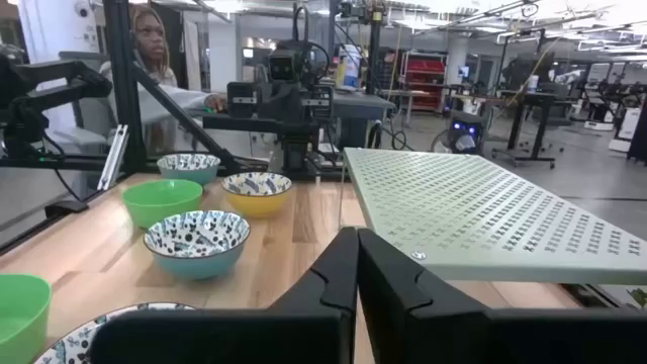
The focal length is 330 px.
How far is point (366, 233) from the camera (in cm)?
10.0
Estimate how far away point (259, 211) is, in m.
0.559
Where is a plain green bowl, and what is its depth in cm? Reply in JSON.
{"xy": [25, 291], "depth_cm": 30.6}
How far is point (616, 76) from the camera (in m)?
4.190
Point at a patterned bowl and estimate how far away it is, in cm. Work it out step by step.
Location: (248, 195)
Edges: (226, 194), (287, 194)
Size in the image = 287 - 226 = 61 px
True size ≈ 10.2 cm
Depth = focal length × true size / size in the image = 330 × 10.2 / 61 = 55.2 cm
